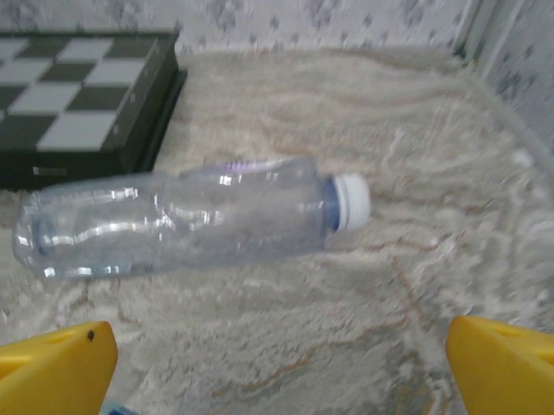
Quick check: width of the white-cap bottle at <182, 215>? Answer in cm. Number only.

5.4

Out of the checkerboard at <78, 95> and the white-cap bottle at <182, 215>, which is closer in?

white-cap bottle

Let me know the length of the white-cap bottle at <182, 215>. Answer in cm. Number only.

18.3

